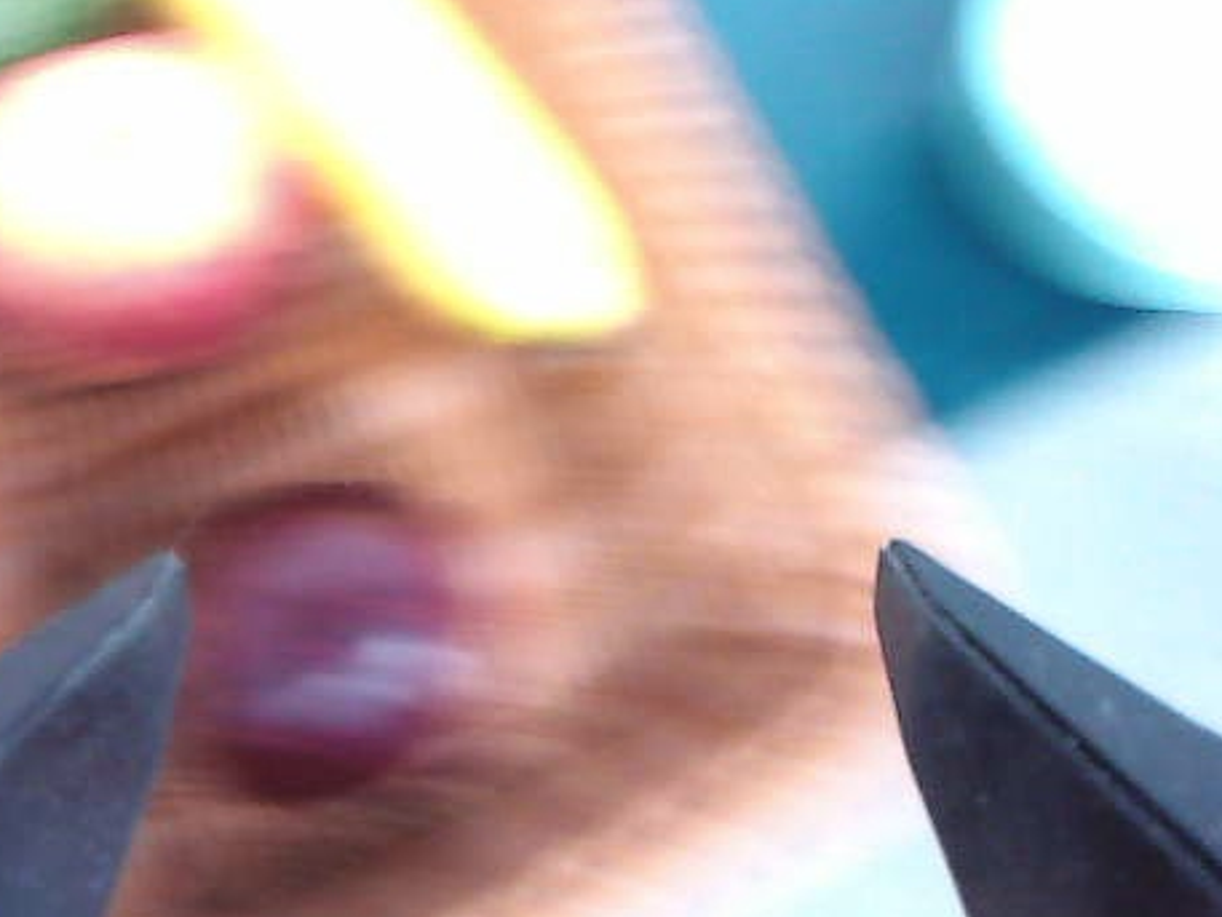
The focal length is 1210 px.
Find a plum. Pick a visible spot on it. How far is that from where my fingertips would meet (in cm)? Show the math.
Where the fingertips would meet: at (545, 582), depth: about 12.3 cm
Plum: at (332, 645), depth: about 21.7 cm
Ahead = object depth - fingertip depth = 21.7 - 12.3 = 9.4 cm
Right of the fingertips: about -3.7 cm
Down from the fingertips: about 3.4 cm
Distance = sqrt(ahead^2 + right^2 + down^2) = sqrt(9.4^2 + (-3.7)^2 + 3.4^2) = 10.7 cm
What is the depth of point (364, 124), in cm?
27.2
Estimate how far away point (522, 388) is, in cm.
29.6
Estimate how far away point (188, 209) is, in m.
0.236
